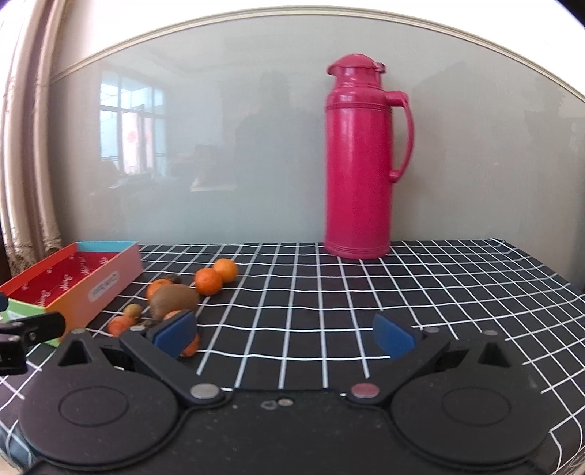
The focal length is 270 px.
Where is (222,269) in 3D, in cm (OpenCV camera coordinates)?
(-9.6, 3.0, 39.5)

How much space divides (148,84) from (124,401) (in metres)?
0.71

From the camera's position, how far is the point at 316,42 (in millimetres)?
470

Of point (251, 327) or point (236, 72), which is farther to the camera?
point (236, 72)

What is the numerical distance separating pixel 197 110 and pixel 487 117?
2.330 ft

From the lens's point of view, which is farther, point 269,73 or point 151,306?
point 269,73

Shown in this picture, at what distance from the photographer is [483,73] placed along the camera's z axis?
446mm

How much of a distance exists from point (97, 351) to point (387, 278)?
1.340 feet

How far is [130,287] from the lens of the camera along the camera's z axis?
392 millimetres

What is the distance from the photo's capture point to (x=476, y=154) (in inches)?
20.52

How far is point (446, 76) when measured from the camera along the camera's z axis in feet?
1.53

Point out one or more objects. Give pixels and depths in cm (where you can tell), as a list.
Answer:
- kiwi [174, 300]: 28.8 cm
- box [79, 278]

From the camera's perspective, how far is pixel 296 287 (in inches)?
15.73

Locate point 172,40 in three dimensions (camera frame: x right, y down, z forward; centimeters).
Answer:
(-28.0, -51.1, 47.3)

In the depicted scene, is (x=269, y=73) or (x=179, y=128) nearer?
(x=269, y=73)

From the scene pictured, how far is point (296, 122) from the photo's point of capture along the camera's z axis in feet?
1.76

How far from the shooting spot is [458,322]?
281 mm

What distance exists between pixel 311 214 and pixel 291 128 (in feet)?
0.64
